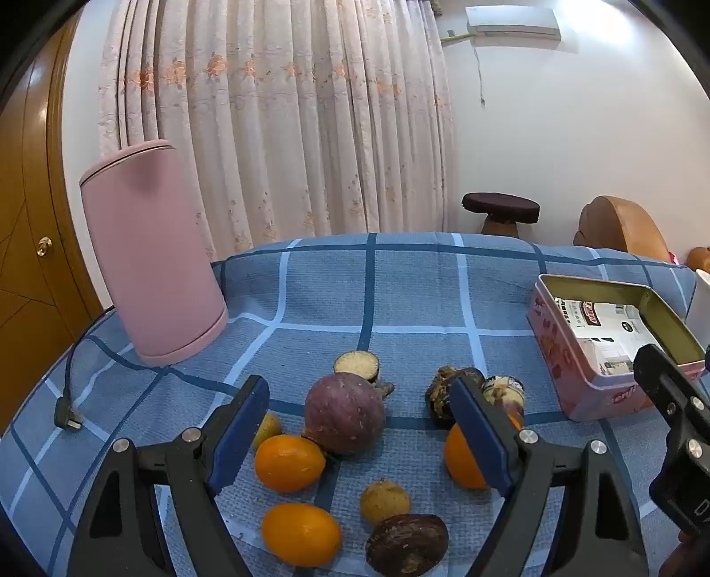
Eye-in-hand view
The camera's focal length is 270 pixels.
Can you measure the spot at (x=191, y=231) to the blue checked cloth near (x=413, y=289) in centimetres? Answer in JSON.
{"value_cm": 25}
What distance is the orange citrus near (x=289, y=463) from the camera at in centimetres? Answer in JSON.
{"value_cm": 13}
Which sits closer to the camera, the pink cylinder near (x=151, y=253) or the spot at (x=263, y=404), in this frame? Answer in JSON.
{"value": "spot at (x=263, y=404)"}
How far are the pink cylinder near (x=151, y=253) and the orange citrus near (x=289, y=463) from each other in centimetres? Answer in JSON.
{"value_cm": 22}
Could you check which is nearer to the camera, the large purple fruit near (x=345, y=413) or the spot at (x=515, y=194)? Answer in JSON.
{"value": "large purple fruit near (x=345, y=413)"}
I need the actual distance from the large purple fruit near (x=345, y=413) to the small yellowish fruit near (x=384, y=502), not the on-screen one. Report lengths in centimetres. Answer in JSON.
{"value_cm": 5}
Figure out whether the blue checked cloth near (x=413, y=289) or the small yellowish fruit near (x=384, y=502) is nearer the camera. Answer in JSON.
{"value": "small yellowish fruit"}
